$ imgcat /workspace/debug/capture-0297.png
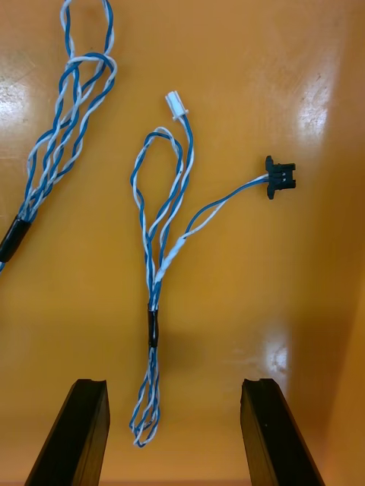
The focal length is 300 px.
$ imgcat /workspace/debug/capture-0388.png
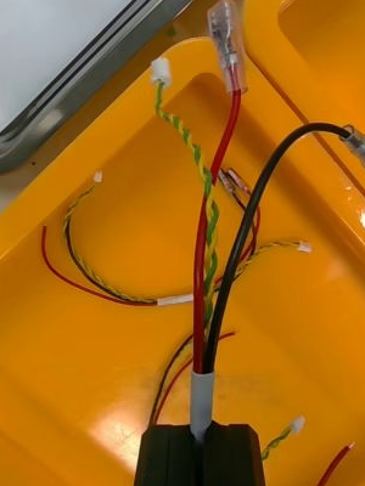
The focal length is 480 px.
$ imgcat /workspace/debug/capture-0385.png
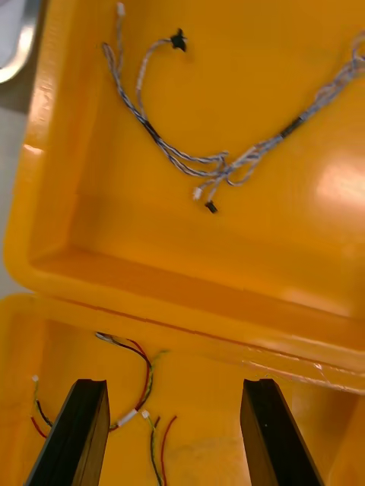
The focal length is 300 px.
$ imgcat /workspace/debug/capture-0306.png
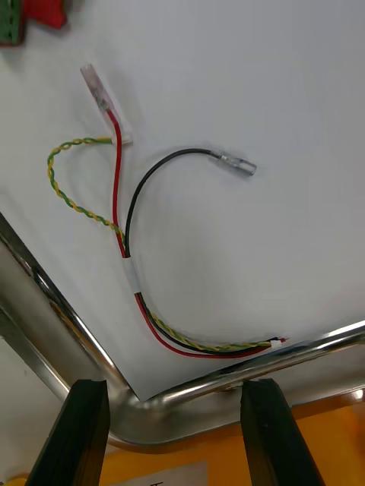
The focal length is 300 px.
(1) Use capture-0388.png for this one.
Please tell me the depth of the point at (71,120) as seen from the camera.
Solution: about 0.274m
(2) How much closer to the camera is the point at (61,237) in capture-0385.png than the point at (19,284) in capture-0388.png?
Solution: 0.065m
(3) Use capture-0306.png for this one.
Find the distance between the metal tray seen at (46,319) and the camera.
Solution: about 0.161m
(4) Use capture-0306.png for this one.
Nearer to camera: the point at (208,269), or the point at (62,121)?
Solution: the point at (62,121)
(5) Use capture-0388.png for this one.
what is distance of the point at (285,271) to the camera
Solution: about 0.307m
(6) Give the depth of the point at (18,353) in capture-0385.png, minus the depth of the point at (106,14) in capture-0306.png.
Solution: 0.112m
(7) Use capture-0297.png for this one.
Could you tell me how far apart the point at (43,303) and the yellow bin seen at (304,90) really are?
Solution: about 0.131m
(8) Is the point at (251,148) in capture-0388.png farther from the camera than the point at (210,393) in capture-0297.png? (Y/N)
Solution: Y
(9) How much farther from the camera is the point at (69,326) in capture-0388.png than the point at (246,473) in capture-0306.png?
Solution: 0.144m
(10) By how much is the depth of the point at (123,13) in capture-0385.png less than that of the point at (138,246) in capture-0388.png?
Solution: 0.073m
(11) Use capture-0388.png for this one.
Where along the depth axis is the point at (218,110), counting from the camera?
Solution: about 0.270m
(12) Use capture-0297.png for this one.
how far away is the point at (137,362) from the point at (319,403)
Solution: about 0.094m
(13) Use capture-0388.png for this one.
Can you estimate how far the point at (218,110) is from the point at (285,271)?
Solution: about 0.111m
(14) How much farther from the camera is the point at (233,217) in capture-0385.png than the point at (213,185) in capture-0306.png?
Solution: 0.112m
